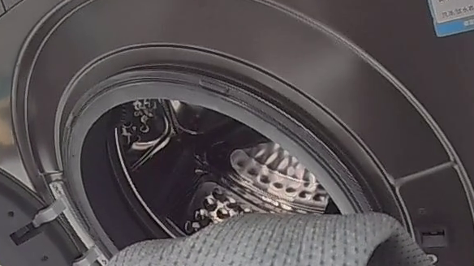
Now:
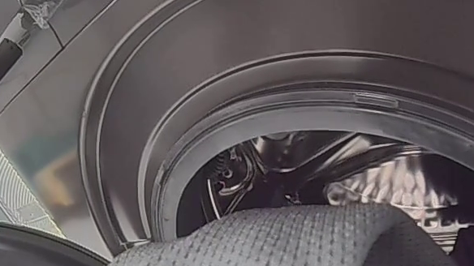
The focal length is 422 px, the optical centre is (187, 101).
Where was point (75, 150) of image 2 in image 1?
[10, 95]
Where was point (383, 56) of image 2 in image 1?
[230, 57]
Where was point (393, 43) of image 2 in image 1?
[234, 50]
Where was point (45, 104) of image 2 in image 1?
out of view
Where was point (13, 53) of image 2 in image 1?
out of view
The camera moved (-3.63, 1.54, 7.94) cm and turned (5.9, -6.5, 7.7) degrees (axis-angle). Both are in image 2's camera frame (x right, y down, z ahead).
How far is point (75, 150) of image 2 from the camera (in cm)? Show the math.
Match in image 1: (10, 95)
Lens distortion: too large to triangulate
Depth ~ 34.7 cm
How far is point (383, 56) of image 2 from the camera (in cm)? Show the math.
Match in image 1: (230, 57)
Lens distortion: too large to triangulate
Depth ~ 18.4 cm
